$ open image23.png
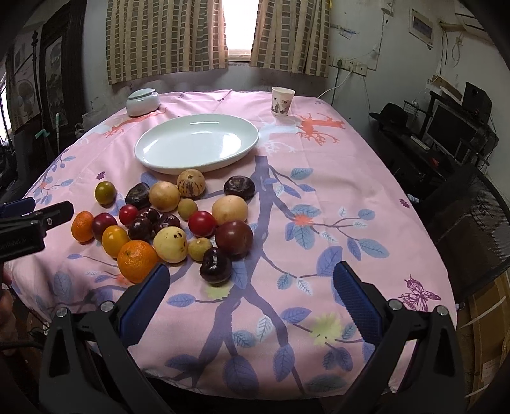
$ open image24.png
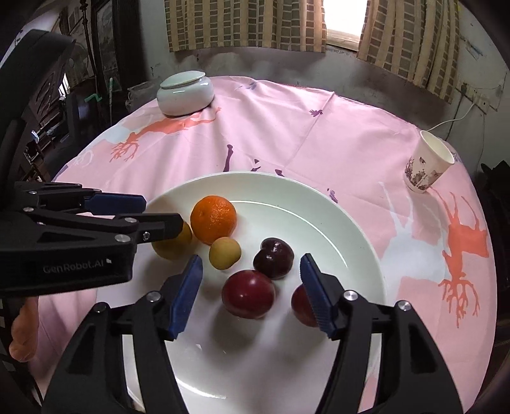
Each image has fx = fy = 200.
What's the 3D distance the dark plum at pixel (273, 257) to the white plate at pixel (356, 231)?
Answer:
0.082 metres.
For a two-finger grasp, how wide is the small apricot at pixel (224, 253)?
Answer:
0.029 metres.
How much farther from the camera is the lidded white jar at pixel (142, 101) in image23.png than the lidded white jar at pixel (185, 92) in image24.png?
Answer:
0.193 metres.
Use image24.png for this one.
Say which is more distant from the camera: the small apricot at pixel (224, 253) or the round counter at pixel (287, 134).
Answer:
The round counter.
